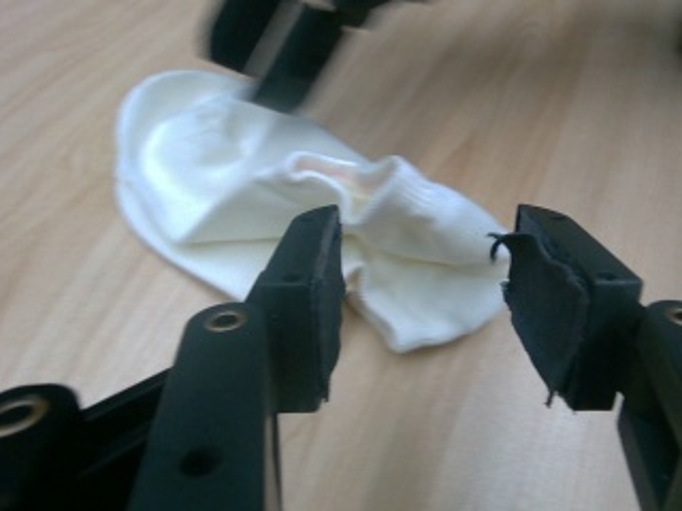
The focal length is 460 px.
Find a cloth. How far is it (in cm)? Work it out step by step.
Location: (229, 165)
Endpoints: (117, 130), (493, 313)
Span in pixels = sqrt((493 - 117)^2 + (313 - 130)^2) = 418 px
True span: about 16.9 cm
Distance = focal length * true span / span in pixels = 460 * 16.9 / 418 = 18.6 cm
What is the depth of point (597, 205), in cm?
20.8
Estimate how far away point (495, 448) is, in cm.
14.9
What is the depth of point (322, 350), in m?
0.079
